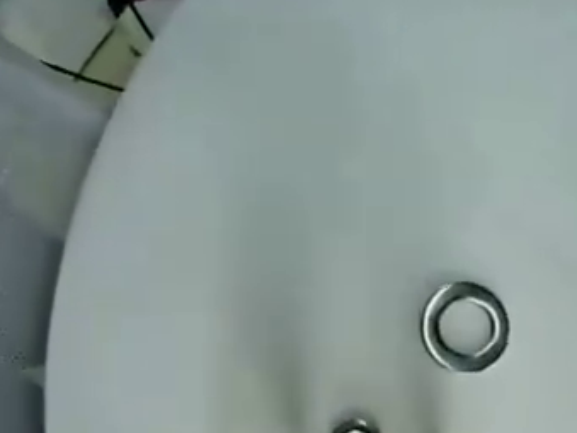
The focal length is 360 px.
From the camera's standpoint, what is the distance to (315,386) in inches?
4.65

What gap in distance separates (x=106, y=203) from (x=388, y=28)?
19.8 cm

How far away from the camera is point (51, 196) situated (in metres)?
0.201

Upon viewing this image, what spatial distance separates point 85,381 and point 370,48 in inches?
9.15

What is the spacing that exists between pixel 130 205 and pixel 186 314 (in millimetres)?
72

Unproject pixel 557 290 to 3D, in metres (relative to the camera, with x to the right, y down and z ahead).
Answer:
(0.107, 0.025, 0.114)

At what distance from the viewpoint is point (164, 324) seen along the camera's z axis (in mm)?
142

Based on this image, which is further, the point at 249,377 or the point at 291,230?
the point at 291,230

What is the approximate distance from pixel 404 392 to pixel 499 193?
9.5 cm

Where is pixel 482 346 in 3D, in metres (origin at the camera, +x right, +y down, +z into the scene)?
(0.070, 0.045, 0.111)

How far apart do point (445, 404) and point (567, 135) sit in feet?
0.504

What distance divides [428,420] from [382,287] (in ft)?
0.172

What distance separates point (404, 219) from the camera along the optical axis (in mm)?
142

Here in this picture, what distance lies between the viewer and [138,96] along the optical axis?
8.82 inches

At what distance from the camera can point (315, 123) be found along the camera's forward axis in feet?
0.576

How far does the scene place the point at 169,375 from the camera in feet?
0.431

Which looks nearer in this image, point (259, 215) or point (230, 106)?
point (259, 215)

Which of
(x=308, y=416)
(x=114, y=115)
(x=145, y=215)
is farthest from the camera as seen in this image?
(x=114, y=115)

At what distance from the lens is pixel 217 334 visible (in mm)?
135

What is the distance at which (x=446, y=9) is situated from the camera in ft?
0.708

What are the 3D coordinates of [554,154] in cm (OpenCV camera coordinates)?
(12.8, -3.9, 14.4)

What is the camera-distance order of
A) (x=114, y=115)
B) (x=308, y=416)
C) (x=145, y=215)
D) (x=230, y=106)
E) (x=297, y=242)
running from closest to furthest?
(x=308, y=416) < (x=297, y=242) < (x=145, y=215) < (x=230, y=106) < (x=114, y=115)

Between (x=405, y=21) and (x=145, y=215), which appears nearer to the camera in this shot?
(x=145, y=215)
